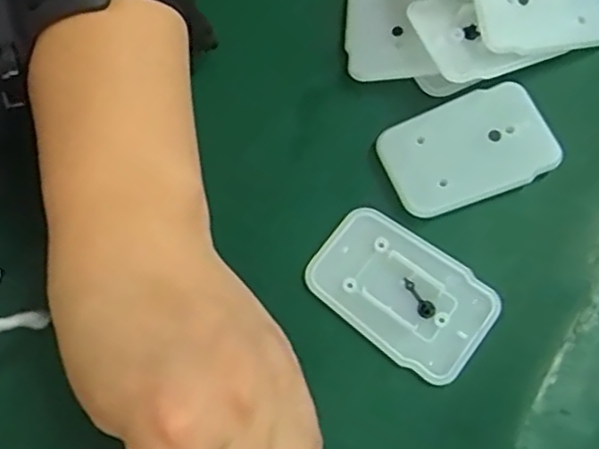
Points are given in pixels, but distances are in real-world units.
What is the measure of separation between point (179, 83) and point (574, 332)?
6.82 inches

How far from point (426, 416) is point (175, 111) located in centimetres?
14.3

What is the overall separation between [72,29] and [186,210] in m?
0.073

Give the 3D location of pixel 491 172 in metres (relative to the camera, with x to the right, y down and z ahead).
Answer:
(0.077, -0.021, 0.270)

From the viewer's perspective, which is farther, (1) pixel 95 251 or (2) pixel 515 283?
(2) pixel 515 283

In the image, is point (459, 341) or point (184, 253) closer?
point (184, 253)

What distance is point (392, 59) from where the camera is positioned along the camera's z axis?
0.942ft

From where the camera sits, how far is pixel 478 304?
258mm

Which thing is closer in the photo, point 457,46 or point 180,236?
point 180,236

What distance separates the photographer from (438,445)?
24.5 cm

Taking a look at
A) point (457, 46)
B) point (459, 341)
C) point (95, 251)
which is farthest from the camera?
point (457, 46)

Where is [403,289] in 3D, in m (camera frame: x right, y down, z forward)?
(0.041, 0.025, 0.263)

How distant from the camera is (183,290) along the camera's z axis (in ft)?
0.708

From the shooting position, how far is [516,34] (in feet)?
0.899

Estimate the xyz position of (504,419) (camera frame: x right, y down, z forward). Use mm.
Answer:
(74, 70, 243)

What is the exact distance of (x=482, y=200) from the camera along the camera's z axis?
268 mm

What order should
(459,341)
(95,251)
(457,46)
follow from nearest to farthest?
(95,251) < (459,341) < (457,46)

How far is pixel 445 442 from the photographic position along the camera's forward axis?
245mm

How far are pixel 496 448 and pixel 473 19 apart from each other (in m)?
0.170

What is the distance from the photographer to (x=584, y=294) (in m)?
0.255

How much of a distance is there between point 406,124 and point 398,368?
98 mm

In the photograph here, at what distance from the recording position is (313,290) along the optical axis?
0.265 metres

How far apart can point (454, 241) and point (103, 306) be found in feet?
0.445
